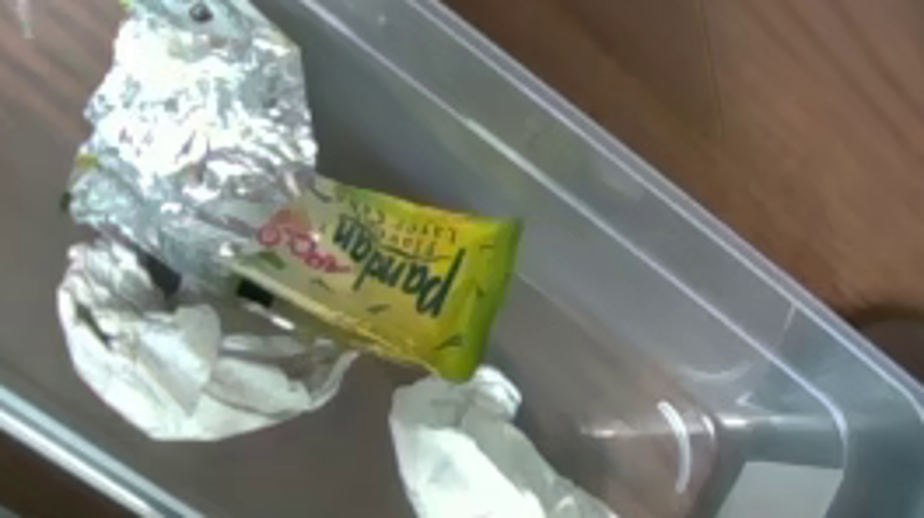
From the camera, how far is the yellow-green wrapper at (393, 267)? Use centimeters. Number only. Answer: 32
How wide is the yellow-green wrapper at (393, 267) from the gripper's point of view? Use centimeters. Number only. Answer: 7
